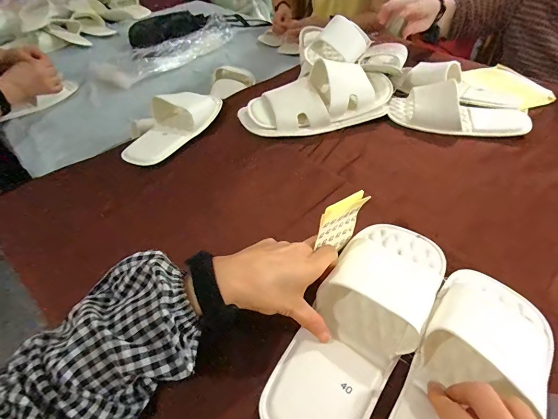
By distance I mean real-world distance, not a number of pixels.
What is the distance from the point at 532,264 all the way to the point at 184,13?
1229 mm

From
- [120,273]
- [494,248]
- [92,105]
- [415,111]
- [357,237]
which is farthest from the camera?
[92,105]

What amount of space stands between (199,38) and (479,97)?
2.710 ft

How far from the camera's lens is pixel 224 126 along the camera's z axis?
58.1 centimetres

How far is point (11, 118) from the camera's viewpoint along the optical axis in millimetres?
734

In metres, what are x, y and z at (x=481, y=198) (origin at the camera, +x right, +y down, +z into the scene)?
(0.311, -0.016, 0.487)

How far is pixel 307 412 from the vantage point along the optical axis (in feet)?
0.892

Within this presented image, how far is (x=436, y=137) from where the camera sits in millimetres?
578

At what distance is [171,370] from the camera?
0.259 metres

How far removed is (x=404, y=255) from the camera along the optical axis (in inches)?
14.85

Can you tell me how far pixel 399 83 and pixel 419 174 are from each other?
0.276m

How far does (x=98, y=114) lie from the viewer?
0.822 meters

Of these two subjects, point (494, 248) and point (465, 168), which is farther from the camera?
point (465, 168)

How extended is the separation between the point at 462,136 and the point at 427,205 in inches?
7.27

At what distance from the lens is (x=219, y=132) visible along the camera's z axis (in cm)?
57.6

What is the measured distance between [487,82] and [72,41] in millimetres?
1221

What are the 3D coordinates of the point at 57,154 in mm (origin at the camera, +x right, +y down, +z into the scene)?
(-493, -122, 702)

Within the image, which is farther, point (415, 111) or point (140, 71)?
point (140, 71)

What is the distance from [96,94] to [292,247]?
2.633ft

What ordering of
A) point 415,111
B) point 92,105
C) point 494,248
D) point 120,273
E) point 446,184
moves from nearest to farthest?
point 120,273 → point 494,248 → point 446,184 → point 415,111 → point 92,105

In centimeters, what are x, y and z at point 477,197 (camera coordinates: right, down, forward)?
(30.5, -1.8, 49.0)

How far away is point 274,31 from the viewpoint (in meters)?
1.064

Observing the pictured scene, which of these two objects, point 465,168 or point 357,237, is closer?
point 357,237
